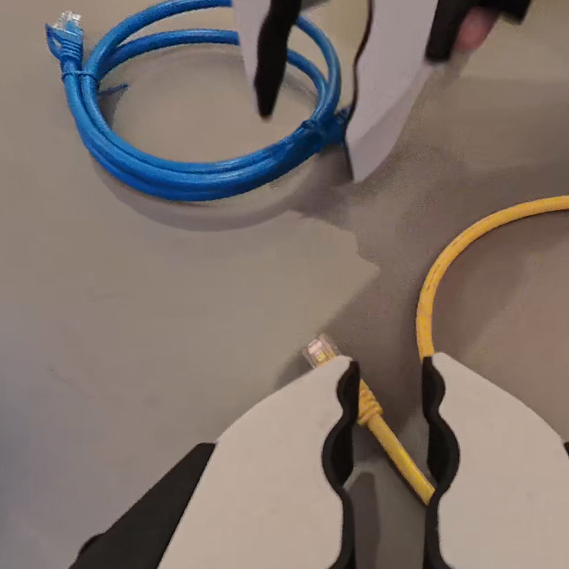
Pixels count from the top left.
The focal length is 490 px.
In this picture, how far from the camera is pixel <54, 419>? Reply in plain English. Answer: Roughly 195mm.
Along the viewing direction, how far away is pixel <410, 44>? Reply in plain English. Answer: Maybe 171mm.
Checking: how far is pixel <408, 362> from my camera right now? Reply in plain English. Answer: 190mm from the camera.
How much distance lies between pixel <295, 364> and pixel <408, 362>, point to point? Reply in plain English. Answer: That's roughly 45mm.
Please compare pixel <148, 503> and pixel <122, 420> and say which is nearer to the camera. Reply in plain English. Answer: I'd say pixel <148, 503>.
